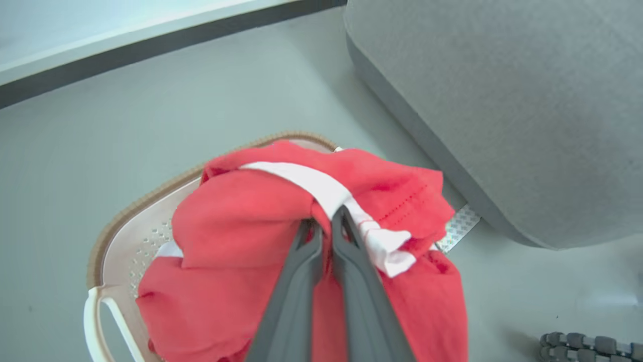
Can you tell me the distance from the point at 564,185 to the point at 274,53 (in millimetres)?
580

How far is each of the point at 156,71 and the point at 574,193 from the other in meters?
0.715

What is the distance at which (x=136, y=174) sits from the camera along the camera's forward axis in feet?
1.316

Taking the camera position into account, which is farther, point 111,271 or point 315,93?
point 315,93

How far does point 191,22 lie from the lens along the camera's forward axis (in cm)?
47.7

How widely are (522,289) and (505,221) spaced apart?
0.553ft

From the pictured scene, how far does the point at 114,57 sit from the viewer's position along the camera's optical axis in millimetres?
449

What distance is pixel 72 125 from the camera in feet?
1.349

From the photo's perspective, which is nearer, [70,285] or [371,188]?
[371,188]

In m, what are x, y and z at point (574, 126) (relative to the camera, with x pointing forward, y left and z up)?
(0.252, -0.273, 0.072)

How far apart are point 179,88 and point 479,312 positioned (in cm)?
69.7

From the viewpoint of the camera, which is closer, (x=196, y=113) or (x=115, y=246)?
(x=115, y=246)

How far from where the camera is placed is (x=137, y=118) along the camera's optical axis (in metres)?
0.439

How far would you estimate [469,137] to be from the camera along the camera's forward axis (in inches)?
13.85

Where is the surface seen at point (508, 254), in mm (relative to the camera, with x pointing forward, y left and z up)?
(464, -359, -121)

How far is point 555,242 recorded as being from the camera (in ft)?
1.097

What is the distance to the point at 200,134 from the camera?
450 millimetres
